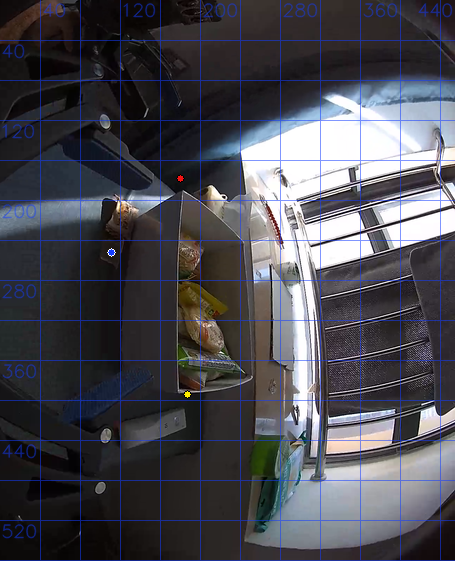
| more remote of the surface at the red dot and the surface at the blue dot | The surface at the red dot. |
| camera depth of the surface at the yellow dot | 383mm. |
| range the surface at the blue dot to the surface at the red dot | 537mm. |
